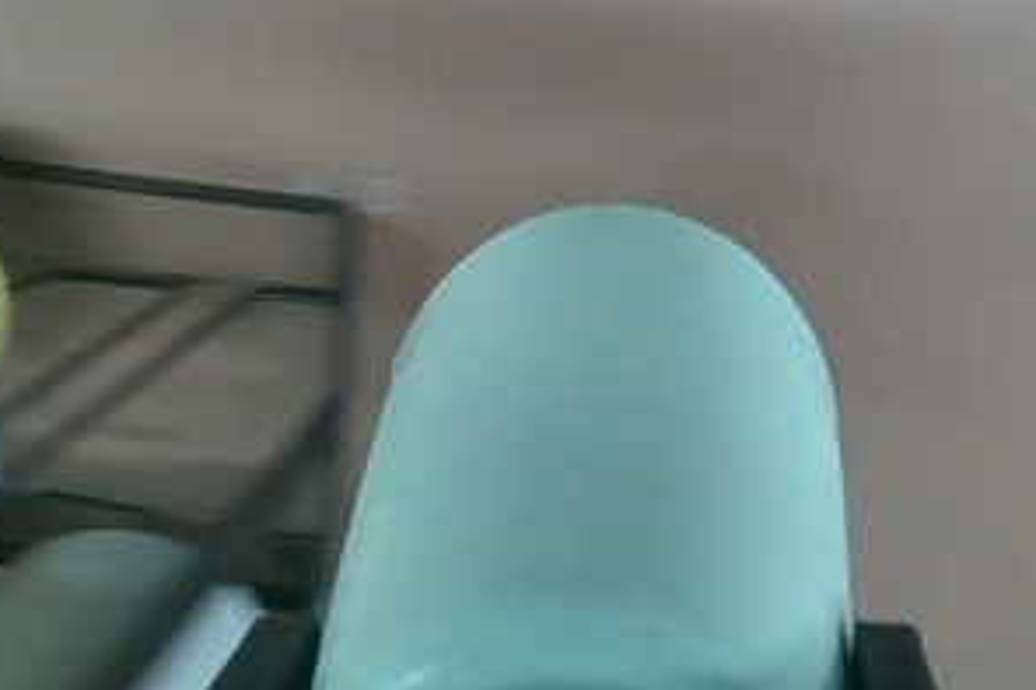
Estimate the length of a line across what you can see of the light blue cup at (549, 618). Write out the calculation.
Real size ≈ 5.7 cm
Opposite edges: (327, 618), (848, 618)
Size in the image = 848 − 327 = 521 px
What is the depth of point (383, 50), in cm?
38.6
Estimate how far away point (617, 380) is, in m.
0.17
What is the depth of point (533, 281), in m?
0.19
